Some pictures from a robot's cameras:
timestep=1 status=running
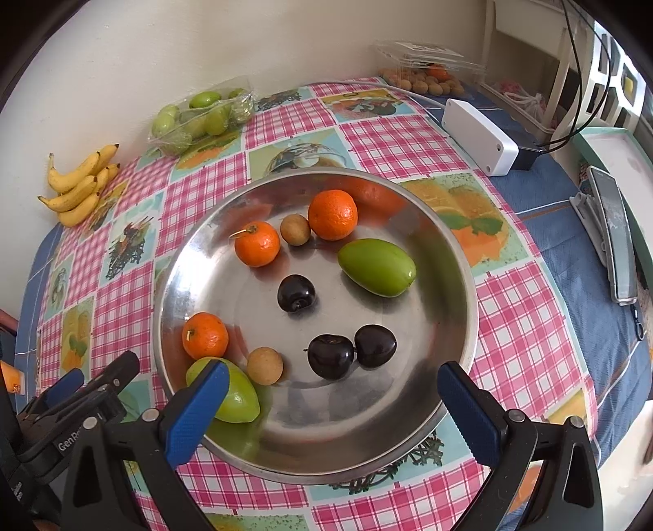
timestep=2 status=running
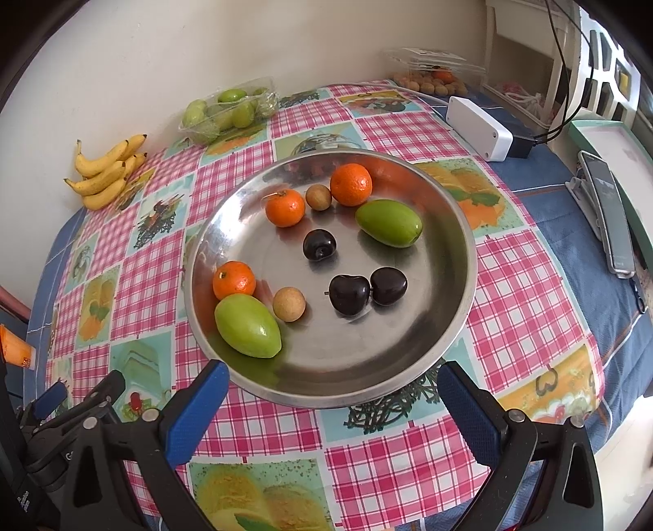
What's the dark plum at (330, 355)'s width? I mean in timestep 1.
0.029 meters
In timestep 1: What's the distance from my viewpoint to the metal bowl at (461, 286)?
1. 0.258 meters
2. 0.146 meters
2
